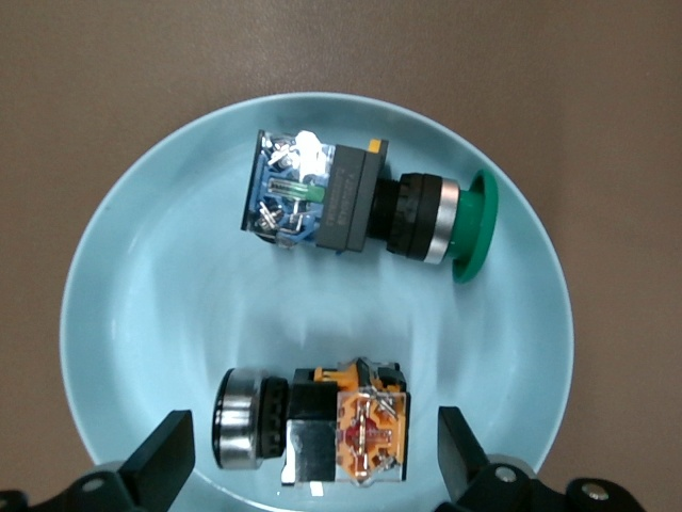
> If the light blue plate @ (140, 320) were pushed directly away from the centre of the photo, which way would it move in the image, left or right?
left
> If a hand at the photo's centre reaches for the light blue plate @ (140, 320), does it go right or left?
left
